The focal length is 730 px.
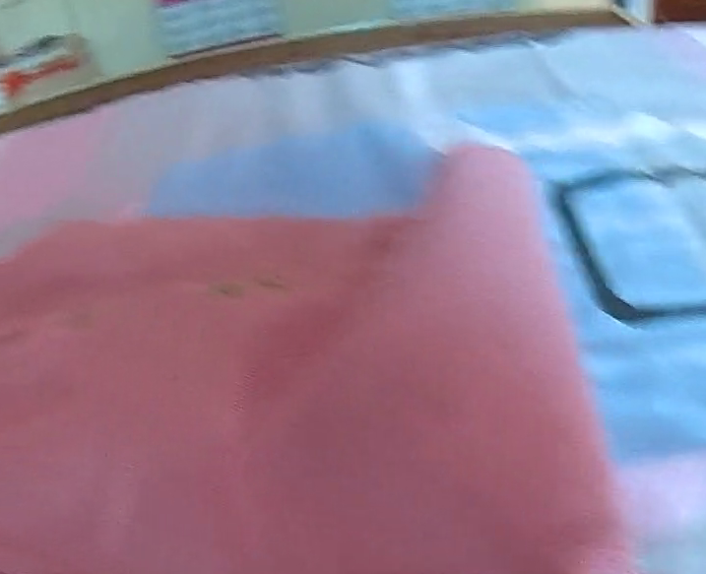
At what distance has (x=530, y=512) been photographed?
0.178 m

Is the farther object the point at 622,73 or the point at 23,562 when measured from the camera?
the point at 622,73

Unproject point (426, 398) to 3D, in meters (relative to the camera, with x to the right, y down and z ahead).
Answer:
(0.021, 0.032, 0.209)

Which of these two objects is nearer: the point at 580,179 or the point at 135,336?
the point at 135,336

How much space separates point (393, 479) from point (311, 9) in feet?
7.876

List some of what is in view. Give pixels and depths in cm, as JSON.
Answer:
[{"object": "sweater", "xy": [227, 422], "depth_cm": 24.2}]

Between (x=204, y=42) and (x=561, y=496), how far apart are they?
2478 mm

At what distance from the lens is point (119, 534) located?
0.213 m

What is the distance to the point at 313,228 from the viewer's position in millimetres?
343

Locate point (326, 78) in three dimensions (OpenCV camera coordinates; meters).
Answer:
(-0.022, -0.149, 0.510)

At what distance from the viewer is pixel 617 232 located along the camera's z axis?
0.302 meters

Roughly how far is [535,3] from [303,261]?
238.4 centimetres

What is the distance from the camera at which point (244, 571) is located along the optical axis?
19.3cm

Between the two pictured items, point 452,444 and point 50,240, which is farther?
point 50,240

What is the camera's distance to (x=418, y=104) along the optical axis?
17.47 inches

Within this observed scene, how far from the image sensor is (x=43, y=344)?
30.6 cm

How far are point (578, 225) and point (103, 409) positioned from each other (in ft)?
0.685

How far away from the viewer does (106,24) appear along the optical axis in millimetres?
2345
